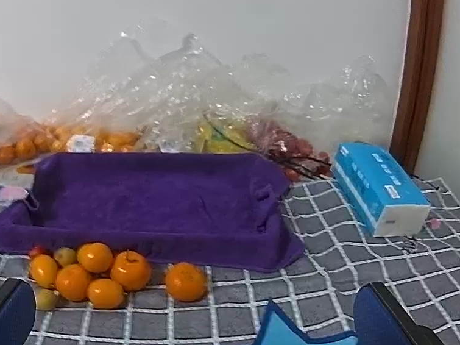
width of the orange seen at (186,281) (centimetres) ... 4.3
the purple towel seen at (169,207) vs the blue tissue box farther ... purple towel
